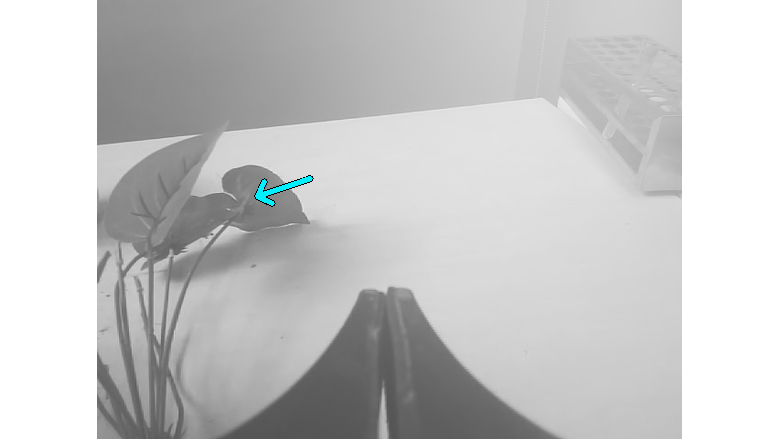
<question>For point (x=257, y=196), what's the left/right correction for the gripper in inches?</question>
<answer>Left 4.4 inches.</answer>
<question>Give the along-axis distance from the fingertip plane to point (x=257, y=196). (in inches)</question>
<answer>10.8 inches.</answer>
